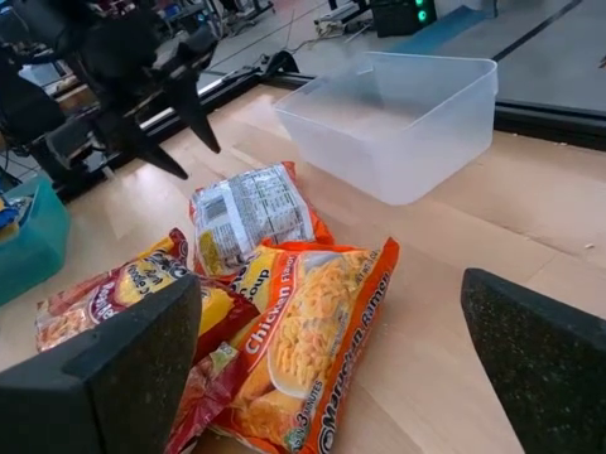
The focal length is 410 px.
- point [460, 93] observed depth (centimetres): 30.0
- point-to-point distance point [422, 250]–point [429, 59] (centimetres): 19.0
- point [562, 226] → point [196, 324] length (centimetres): 24.8
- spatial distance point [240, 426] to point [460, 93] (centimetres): 26.3
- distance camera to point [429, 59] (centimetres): 37.2
